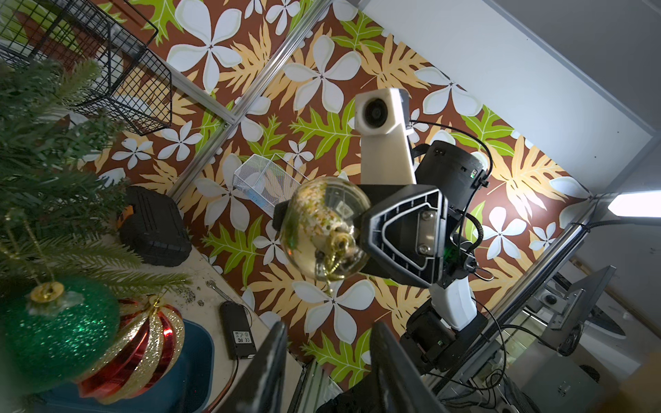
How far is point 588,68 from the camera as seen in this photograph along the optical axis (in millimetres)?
680

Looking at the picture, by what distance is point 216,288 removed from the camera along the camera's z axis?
2.272 ft

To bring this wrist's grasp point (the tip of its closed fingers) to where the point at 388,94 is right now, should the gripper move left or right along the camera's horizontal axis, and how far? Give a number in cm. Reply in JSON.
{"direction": "right", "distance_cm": 4.4}

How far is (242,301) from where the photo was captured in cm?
74.4

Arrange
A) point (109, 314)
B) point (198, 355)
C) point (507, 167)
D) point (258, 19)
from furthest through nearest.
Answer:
point (507, 167) > point (258, 19) > point (198, 355) > point (109, 314)

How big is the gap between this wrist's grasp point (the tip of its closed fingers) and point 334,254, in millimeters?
34

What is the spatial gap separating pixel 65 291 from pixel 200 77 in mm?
661

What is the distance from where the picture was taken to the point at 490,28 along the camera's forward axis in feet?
2.360

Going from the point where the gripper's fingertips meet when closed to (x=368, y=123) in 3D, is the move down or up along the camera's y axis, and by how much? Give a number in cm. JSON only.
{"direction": "up", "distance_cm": 11.2}

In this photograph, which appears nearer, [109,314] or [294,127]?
[109,314]

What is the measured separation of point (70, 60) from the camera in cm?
41.0

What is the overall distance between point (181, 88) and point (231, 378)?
2.186 ft

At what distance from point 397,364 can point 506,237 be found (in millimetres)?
811

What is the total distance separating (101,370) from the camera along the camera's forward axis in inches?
6.65

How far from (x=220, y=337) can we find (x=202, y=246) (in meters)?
0.376

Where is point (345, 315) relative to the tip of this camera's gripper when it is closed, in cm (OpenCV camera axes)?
(5.3, 29.5, 66.8)

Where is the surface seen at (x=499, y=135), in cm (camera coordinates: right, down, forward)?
(52.1, -19.8, 70.6)

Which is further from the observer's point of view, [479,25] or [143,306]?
[479,25]

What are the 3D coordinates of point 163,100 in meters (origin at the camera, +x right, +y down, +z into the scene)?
(-0.424, -0.249, 0.591)

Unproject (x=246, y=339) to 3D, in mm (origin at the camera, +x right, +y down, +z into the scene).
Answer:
(-214, 329, 597)

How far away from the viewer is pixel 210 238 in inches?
33.36

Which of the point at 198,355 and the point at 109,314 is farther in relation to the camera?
the point at 198,355

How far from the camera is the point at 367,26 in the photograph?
2.566 ft

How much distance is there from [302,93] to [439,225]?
76.8cm

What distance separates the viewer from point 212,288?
68.7 cm

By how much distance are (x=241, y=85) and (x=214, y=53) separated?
0.158 metres

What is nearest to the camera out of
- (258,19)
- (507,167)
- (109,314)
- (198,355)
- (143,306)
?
(109,314)
